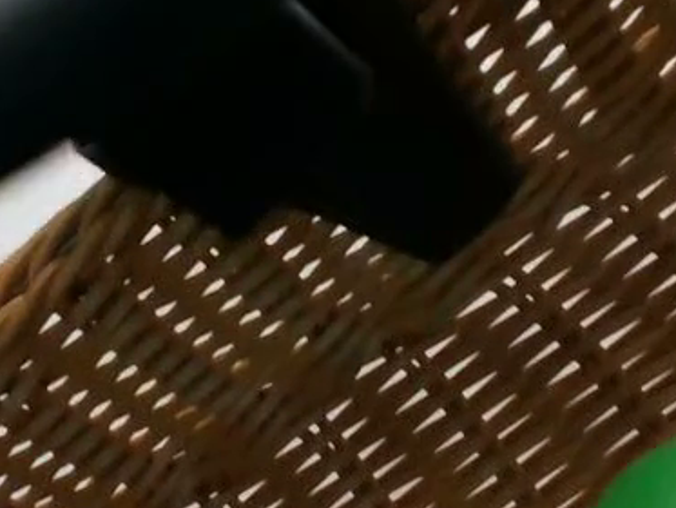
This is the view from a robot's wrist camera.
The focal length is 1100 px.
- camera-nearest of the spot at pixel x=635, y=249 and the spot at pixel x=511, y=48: The spot at pixel x=511, y=48.
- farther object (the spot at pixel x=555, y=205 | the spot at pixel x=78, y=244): The spot at pixel x=555, y=205.
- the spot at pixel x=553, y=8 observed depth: 17 cm.
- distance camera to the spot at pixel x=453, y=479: 21 cm.
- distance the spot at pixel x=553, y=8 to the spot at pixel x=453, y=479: 9 cm.
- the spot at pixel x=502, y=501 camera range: 20 cm.
